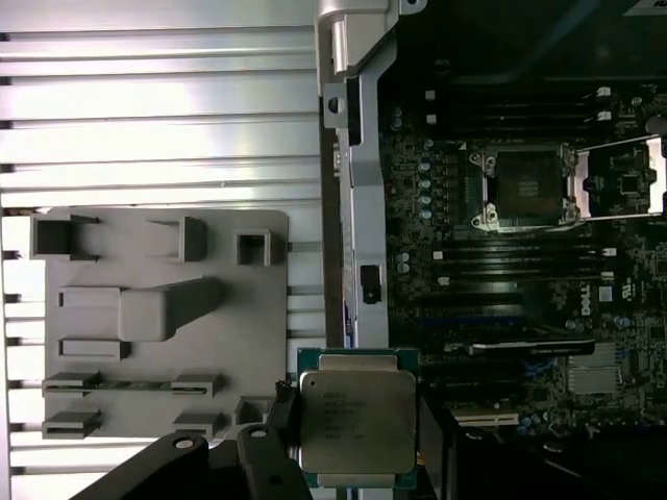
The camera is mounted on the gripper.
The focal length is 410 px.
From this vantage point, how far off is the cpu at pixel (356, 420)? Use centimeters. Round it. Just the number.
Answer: 15
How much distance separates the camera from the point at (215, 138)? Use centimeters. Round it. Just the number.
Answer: 38
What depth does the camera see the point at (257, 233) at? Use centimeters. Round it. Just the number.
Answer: 33
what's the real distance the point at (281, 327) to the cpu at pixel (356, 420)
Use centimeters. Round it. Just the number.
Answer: 23
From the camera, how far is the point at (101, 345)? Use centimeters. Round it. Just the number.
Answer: 36
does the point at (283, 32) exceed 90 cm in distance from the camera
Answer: No
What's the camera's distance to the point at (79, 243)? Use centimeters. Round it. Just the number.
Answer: 37
